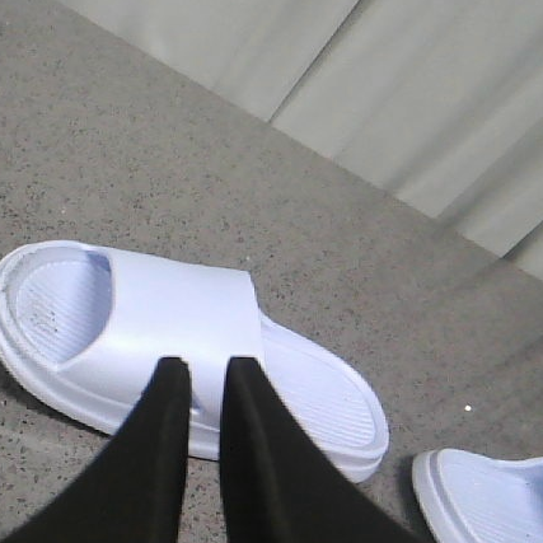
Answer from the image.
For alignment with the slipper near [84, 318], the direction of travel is left.
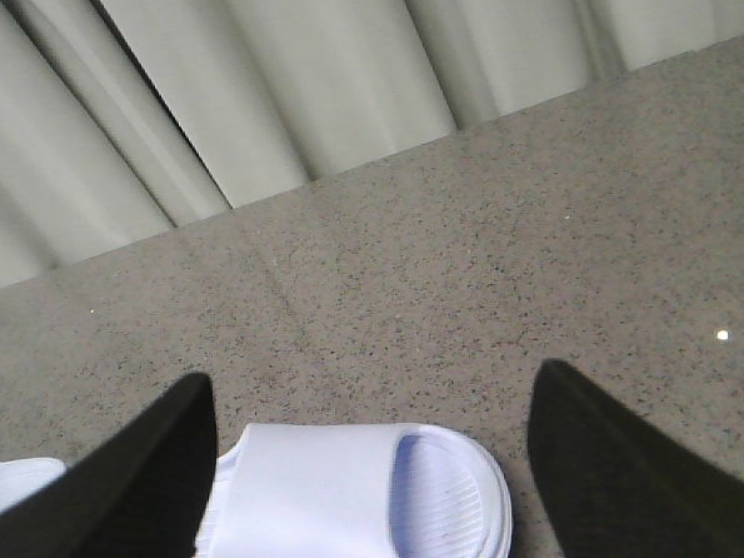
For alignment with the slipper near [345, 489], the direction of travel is left.
